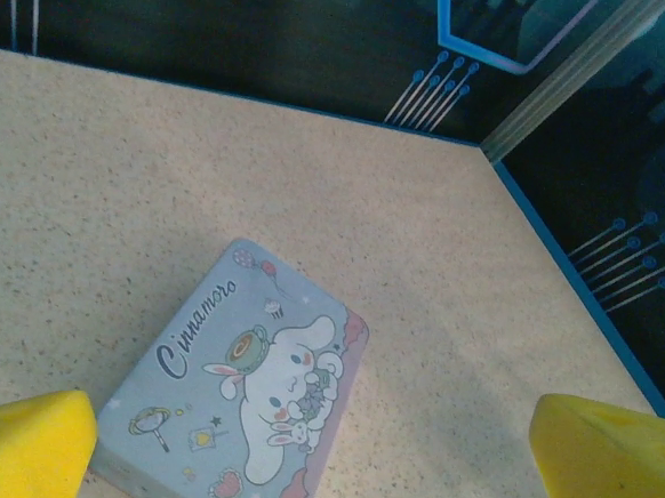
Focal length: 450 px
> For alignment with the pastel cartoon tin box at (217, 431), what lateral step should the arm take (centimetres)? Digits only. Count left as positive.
5.3
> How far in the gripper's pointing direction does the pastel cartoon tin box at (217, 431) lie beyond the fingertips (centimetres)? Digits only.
11.0
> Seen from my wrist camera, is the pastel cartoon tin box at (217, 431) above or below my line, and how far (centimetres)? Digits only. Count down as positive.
13.2
